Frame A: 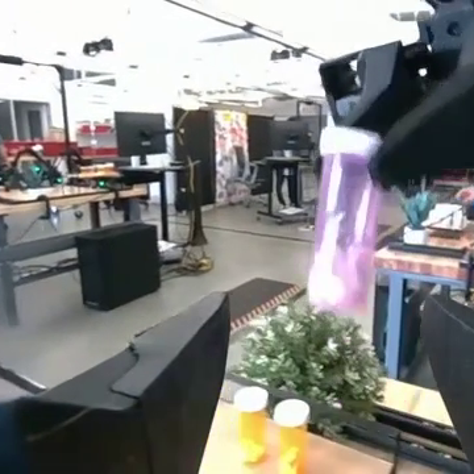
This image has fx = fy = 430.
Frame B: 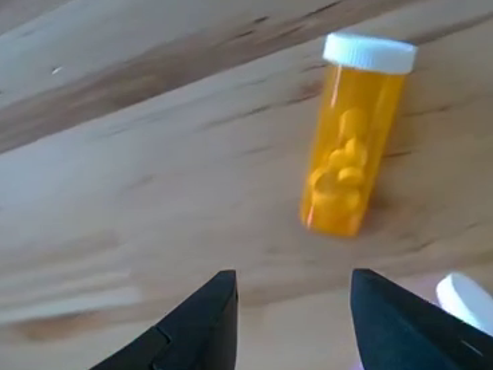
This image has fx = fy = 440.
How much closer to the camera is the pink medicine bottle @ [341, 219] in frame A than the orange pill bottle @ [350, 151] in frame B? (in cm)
3 cm
